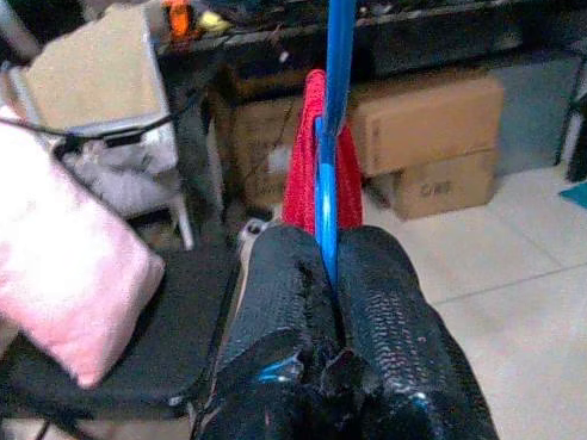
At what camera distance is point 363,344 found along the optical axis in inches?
2.49

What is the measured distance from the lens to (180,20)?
133.0 cm

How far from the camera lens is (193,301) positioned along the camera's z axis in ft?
3.024

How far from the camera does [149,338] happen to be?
0.843 meters

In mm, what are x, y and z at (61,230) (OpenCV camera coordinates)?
(-366, 16, 753)

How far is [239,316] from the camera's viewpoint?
67 millimetres

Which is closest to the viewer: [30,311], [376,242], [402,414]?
[402,414]

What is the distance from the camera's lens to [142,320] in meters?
0.880

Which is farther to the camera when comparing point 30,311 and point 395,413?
point 30,311

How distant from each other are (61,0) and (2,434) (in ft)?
2.628

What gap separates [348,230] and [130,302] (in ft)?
2.651

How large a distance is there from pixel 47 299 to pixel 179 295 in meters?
0.261

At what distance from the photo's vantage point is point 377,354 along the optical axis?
0.062 m

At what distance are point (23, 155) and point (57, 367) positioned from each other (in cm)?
35.6

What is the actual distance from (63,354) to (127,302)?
12.5 centimetres

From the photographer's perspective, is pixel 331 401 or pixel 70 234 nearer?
pixel 331 401

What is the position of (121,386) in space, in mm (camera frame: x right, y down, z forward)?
(-275, 265, 764)

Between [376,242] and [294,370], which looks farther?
[376,242]

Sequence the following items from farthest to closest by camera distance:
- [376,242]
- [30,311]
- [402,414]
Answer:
[30,311]
[376,242]
[402,414]

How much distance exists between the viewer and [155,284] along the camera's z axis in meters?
0.911

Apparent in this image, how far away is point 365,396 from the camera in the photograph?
5.9 cm

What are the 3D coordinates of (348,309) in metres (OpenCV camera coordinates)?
(0.008, 0.013, 0.070)

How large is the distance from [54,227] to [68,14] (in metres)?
0.544
